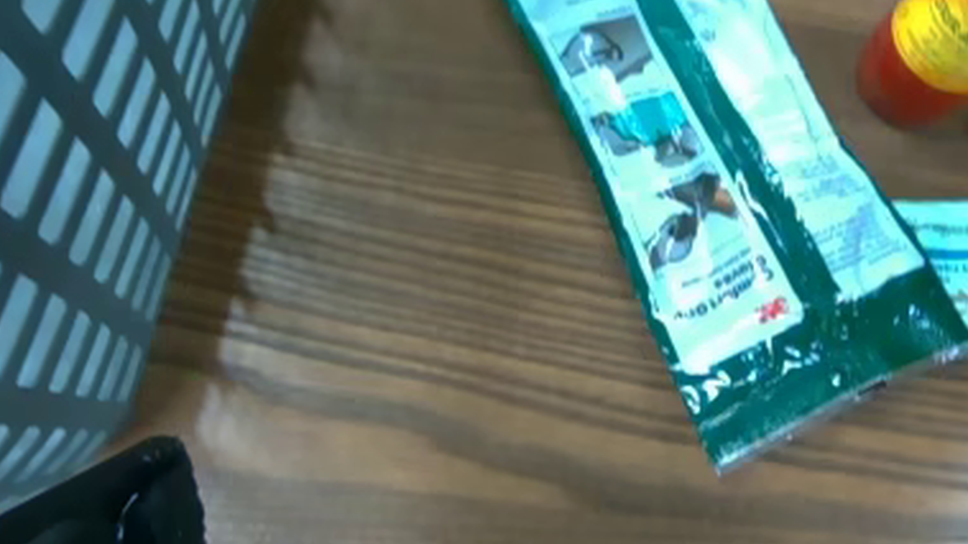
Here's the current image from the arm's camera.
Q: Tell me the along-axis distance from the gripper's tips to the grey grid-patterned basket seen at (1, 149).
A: 103 millimetres.
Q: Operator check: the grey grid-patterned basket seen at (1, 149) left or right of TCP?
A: Looks like left.
